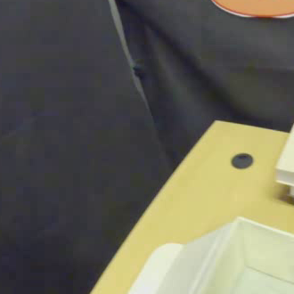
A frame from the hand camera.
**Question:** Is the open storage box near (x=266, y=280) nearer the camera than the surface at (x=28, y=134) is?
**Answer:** yes

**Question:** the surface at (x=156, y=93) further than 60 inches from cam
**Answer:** no

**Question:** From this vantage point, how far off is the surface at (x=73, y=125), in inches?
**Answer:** 33.7 inches

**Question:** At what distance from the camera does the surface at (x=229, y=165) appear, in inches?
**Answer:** 25.7 inches

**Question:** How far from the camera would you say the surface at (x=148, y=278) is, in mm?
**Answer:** 471 millimetres

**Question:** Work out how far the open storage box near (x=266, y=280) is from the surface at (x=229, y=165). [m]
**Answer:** 0.333 metres

